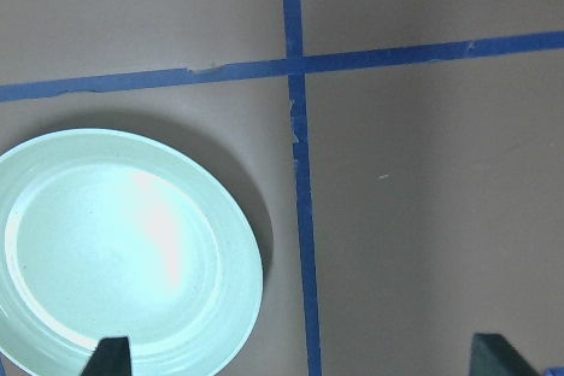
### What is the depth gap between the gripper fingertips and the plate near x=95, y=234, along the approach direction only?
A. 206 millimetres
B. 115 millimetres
A

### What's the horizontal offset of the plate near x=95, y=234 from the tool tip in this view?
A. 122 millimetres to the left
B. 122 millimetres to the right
A

